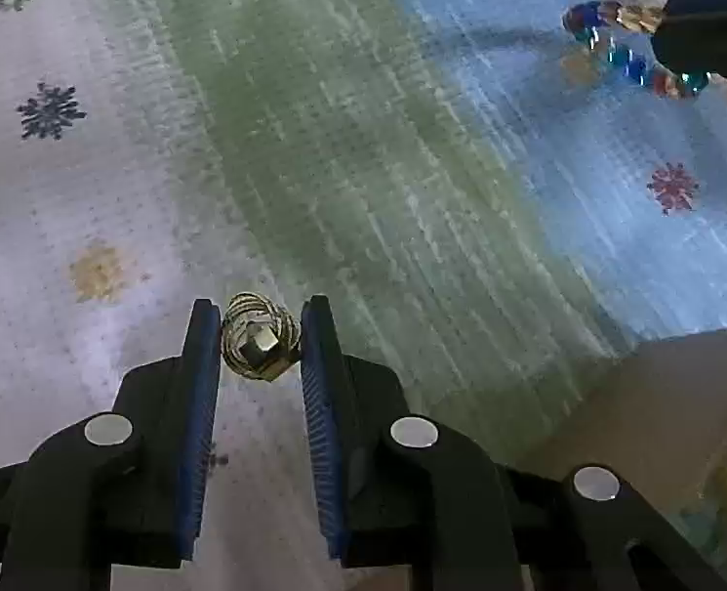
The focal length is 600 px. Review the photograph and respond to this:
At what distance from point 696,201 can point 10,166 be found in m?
0.245

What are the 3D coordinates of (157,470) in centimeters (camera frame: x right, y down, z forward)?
(-2.7, 2.5, 7.7)

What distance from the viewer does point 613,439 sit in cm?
14.3

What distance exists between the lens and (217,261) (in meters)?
0.172

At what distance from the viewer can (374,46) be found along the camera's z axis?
0.200 meters

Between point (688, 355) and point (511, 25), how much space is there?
14.1cm

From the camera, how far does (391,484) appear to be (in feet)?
0.265

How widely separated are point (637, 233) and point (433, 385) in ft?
0.304

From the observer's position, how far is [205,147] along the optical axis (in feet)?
0.589

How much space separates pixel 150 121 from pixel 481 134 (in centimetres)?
11.2

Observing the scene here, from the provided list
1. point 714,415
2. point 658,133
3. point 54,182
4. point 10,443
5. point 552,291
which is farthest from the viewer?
point 658,133

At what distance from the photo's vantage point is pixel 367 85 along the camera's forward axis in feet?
0.642

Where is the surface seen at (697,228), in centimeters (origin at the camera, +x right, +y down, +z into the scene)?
(12.7, -1.9, 20.0)

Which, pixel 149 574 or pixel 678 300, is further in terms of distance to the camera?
pixel 678 300

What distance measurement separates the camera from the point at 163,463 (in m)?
0.078

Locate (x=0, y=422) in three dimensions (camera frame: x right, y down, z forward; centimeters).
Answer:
(-10.0, 4.1, 14.6)

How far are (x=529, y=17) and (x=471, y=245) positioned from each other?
10.2 cm

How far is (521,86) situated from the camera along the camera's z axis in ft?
0.680

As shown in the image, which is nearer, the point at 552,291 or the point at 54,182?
the point at 54,182

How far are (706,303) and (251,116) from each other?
0.173 m

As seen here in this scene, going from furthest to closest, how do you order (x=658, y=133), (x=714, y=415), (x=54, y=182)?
(x=658, y=133) → (x=54, y=182) → (x=714, y=415)

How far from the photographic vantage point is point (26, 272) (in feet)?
0.520

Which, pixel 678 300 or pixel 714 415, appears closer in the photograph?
pixel 714 415
